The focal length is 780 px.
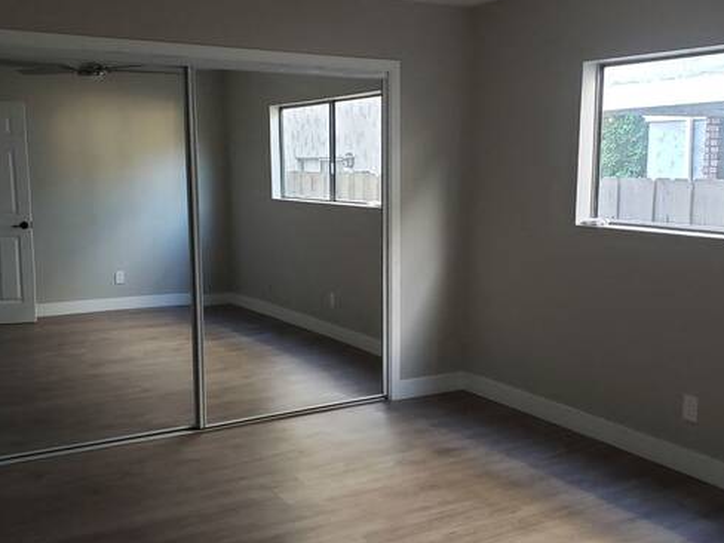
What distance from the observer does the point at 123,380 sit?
4.98 meters

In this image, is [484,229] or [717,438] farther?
[484,229]

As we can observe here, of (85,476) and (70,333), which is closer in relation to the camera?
(85,476)

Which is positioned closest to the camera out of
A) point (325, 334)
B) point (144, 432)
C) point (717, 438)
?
point (717, 438)

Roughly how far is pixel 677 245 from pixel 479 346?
1.71 meters

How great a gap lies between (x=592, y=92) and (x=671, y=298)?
48.2 inches

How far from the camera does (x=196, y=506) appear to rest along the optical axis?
11.3 feet

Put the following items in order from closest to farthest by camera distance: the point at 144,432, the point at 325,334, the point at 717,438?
1. the point at 717,438
2. the point at 144,432
3. the point at 325,334

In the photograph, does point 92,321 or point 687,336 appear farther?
point 92,321

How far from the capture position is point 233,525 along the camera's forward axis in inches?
128

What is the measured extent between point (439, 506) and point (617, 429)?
127 centimetres

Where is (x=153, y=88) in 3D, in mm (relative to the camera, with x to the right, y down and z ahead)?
(-1149, -1009, 4316)

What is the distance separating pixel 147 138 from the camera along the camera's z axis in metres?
4.58

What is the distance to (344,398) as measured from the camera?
194 inches

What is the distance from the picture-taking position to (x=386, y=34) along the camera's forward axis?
4691 millimetres

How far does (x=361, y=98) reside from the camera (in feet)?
16.0

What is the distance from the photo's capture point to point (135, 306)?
4760 millimetres

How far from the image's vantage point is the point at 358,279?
5.16 meters

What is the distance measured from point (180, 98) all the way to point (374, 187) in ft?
4.39

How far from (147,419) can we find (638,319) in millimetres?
2790

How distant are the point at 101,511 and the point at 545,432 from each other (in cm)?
240

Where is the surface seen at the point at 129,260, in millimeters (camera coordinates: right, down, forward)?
(-1428, -68, 4801)

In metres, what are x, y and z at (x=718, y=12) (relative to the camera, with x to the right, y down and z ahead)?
(1.58, -1.15, 3.44)
